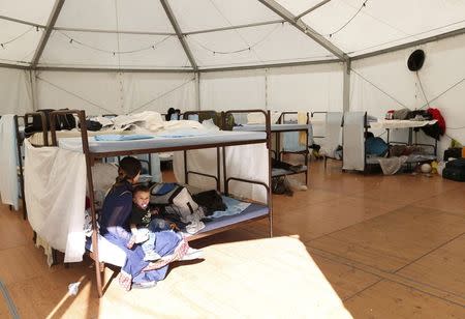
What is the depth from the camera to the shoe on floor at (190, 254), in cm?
275.0
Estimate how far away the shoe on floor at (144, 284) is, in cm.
244.3
